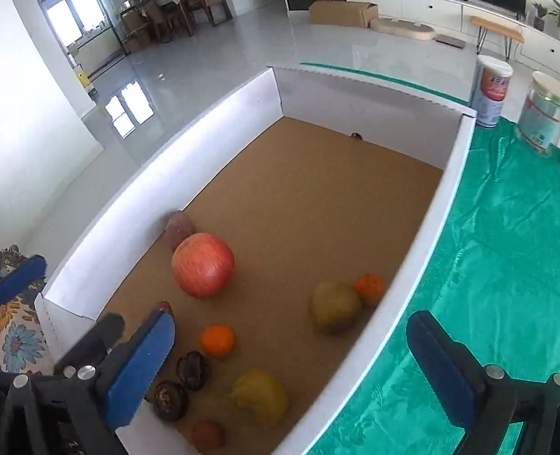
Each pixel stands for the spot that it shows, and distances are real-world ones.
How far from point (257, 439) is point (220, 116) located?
0.383 meters

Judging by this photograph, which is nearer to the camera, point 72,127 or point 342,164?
point 342,164

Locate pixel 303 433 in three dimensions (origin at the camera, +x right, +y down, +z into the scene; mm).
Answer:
(13, 120, 129)

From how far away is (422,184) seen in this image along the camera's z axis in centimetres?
31.6

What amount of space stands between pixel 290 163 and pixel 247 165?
2.54 inches

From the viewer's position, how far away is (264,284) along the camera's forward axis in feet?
0.956

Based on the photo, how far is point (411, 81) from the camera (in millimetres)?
1430

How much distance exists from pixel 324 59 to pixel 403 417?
7.026ft

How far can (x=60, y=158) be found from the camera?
142.2 centimetres

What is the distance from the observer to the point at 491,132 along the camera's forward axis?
13.88 inches

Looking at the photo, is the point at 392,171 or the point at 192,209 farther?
the point at 192,209

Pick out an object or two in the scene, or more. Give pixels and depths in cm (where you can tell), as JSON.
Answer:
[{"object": "white-walled box", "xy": [428, 234], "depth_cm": 18.2}, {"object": "green cloth", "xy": [531, 283]}, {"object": "small orange", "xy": [216, 340], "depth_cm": 24.9}, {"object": "big red apple", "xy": [203, 264], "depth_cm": 25.6}, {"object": "patterned fabric", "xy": [17, 341]}]

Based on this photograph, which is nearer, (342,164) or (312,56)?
(342,164)

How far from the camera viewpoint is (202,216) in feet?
1.188

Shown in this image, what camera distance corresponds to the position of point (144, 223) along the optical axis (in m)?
0.327

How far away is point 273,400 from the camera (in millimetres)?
194

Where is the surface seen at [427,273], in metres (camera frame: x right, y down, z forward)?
(0.158, 0.048, 0.263)

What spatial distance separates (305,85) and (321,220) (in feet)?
0.679
